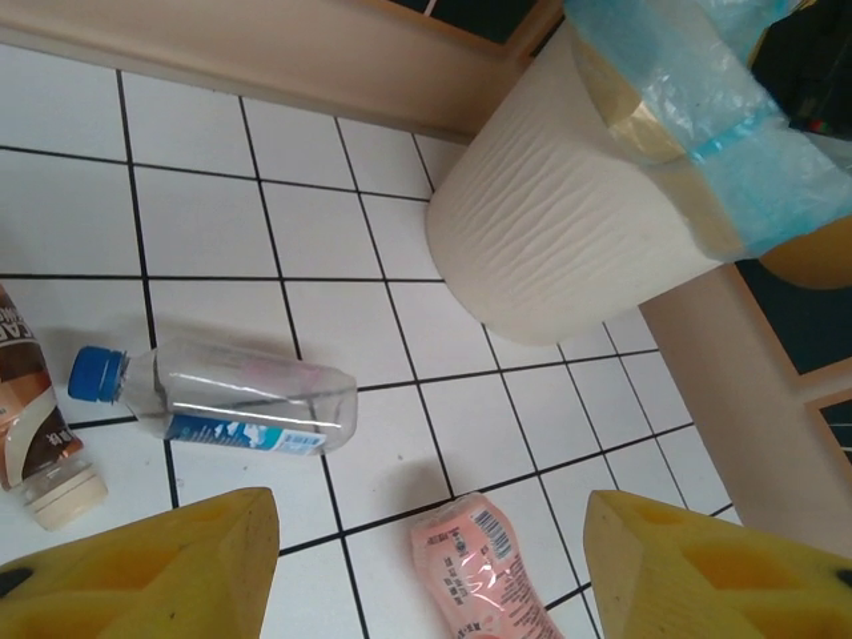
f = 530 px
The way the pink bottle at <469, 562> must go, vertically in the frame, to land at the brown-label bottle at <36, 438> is up.
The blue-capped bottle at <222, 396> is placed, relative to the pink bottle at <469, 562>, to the left in this shot.
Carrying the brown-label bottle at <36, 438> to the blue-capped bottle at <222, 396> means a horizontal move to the right in the frame.
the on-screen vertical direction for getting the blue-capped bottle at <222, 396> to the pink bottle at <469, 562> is down
